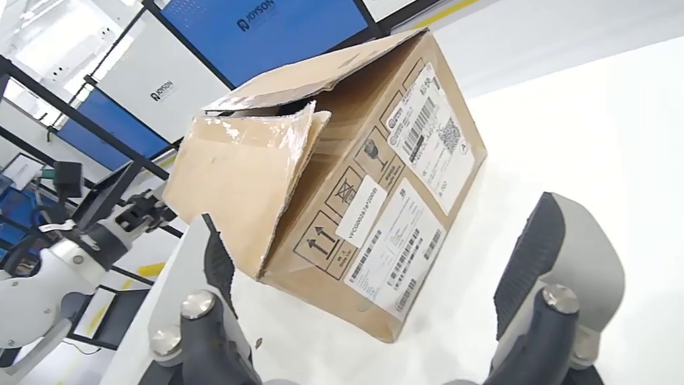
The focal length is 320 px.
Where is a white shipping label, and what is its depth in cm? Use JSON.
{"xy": [390, 269], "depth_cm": 27.8}
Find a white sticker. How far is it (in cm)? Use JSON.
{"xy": [357, 221], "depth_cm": 24.3}
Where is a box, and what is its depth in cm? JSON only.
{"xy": [334, 171], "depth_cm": 22.1}
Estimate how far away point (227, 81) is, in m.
2.869
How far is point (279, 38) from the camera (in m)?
2.481
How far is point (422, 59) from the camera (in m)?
0.264
